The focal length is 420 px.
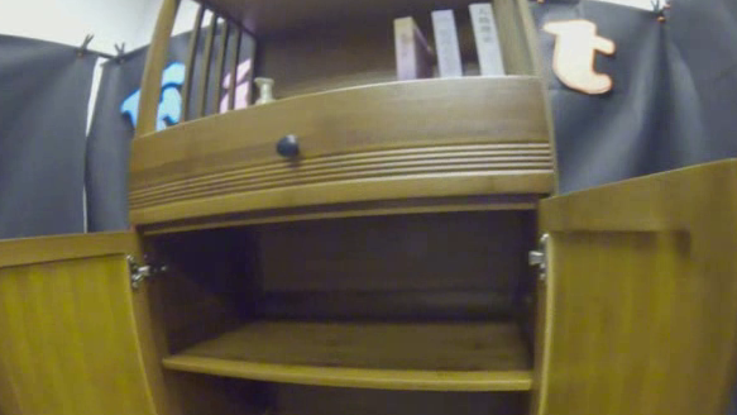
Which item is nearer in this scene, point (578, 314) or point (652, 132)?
point (578, 314)

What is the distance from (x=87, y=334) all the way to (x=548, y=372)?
568 millimetres

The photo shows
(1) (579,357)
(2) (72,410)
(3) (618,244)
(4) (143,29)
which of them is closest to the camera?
(3) (618,244)

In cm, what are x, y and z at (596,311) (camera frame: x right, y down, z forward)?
(17.0, 8.0, 25.5)

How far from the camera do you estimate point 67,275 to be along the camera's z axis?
403 mm

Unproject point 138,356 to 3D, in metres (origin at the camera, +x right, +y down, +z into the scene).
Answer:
(-0.335, 0.219, 0.471)

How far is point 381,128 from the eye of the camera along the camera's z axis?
0.44 m

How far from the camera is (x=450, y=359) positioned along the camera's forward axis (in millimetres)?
478

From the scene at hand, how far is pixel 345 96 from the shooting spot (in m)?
0.46

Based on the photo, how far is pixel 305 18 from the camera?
0.86m

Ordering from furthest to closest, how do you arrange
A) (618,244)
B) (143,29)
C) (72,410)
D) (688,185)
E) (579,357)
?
(143,29)
(72,410)
(579,357)
(618,244)
(688,185)

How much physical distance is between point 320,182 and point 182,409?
1.545ft

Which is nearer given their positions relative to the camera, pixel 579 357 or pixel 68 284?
pixel 579 357

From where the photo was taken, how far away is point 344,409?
792 mm

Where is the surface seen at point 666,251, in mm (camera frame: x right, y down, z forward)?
(154, 17, 167)

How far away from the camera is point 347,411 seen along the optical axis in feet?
2.59

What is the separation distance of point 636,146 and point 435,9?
61.2 cm

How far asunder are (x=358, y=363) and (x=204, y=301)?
327 millimetres

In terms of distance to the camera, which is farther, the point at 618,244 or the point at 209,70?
the point at 209,70

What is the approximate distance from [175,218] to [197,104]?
1.142ft

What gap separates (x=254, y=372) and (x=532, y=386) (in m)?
0.35

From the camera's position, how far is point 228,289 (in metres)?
0.73

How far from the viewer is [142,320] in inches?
19.50
